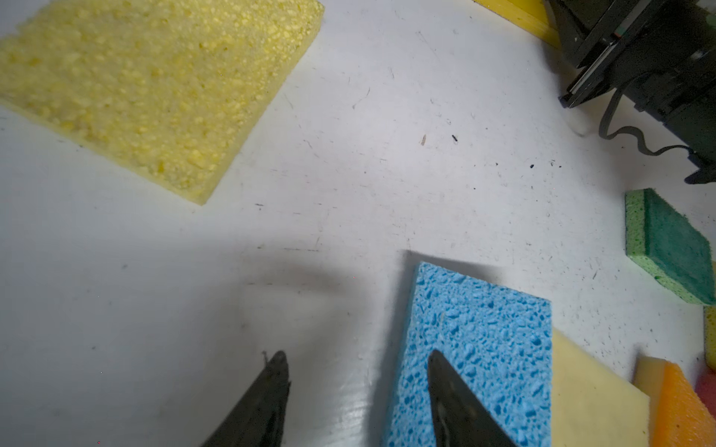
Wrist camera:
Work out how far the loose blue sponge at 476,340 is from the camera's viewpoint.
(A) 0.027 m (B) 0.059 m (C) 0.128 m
(C)
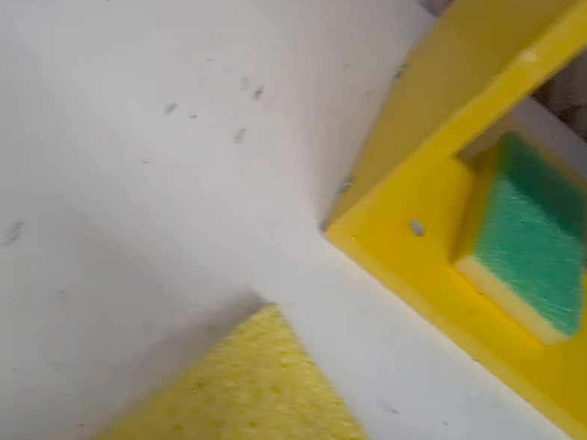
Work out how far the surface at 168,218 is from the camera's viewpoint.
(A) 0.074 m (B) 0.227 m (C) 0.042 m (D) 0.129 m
(B)
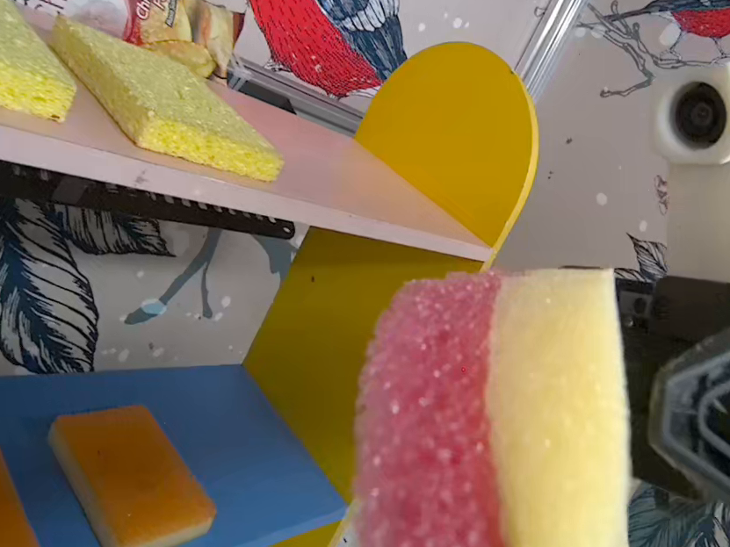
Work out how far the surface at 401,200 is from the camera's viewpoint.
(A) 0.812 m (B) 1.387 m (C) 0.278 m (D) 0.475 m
(D)
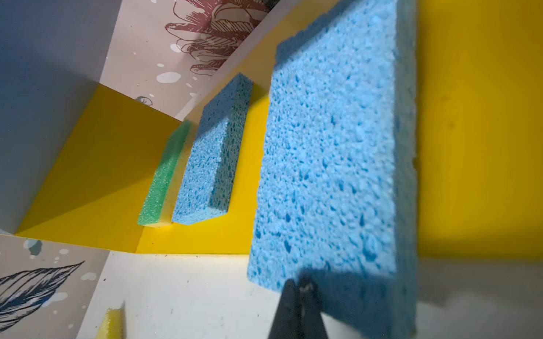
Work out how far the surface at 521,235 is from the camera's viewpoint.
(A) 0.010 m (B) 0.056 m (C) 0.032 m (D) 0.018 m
(B)
